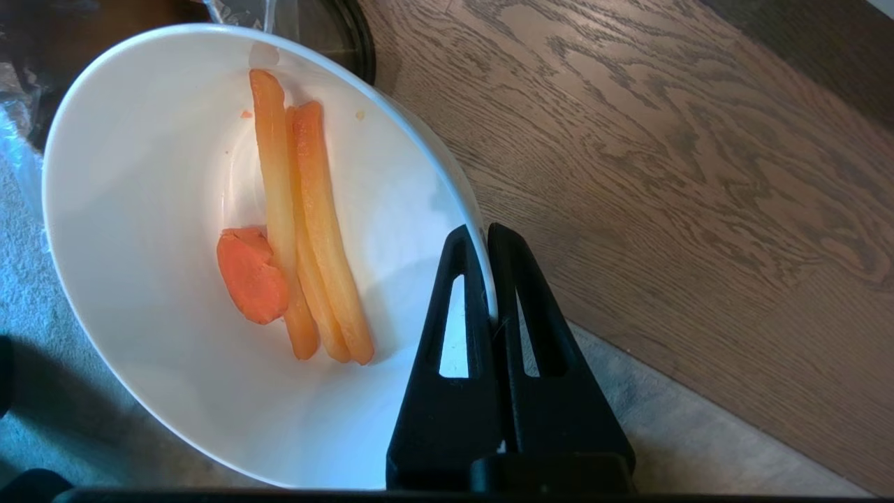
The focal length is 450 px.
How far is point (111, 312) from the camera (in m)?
0.126
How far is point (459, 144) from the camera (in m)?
0.604
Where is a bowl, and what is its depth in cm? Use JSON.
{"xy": [154, 170], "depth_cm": 12.7}
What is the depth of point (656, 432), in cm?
77.1
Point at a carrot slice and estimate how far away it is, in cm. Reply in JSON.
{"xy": [321, 217], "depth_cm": 13.2}
